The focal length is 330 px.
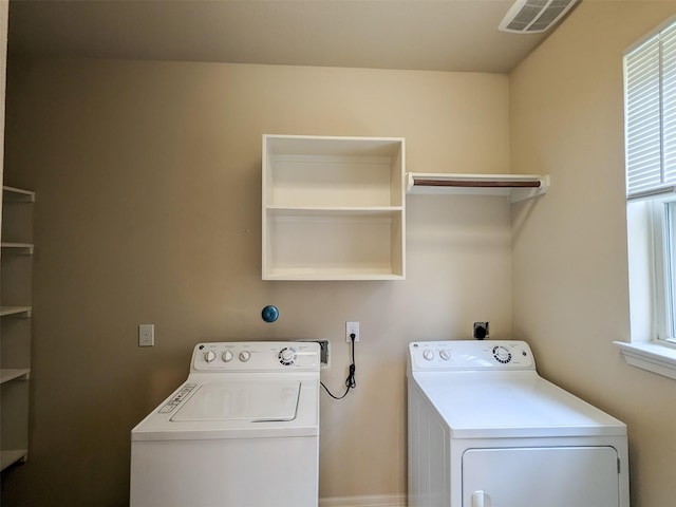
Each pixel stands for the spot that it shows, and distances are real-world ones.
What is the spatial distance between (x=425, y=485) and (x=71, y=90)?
8.75 ft

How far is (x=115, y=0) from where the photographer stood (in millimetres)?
1420

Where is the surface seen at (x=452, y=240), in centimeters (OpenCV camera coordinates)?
(66, -8, 193)

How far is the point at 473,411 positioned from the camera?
1265mm

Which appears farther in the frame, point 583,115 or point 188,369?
point 188,369

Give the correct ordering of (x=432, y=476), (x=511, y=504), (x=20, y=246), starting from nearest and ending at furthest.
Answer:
(x=511, y=504)
(x=432, y=476)
(x=20, y=246)

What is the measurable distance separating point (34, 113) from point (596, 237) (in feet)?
9.16

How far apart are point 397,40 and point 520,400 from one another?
5.77 ft

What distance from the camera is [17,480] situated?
69.2 inches

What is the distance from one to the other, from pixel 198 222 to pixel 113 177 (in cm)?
51

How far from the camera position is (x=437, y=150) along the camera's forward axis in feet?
6.33

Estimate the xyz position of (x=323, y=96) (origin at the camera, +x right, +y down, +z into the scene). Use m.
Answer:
(-0.08, -0.89, 1.89)

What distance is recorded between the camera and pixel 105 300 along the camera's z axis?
1.79 metres

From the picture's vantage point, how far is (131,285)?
1802 mm

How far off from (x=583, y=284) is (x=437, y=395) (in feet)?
2.53

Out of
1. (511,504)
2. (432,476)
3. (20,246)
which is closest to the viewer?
(511,504)

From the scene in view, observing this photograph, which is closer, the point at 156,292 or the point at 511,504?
the point at 511,504

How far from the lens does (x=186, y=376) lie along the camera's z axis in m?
1.82

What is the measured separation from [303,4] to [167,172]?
1.08 metres

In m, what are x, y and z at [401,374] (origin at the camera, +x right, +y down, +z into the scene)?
(0.36, 0.68, 1.88)

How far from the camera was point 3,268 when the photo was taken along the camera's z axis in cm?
176

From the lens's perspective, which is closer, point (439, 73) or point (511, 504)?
point (511, 504)

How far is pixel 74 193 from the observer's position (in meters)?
1.79
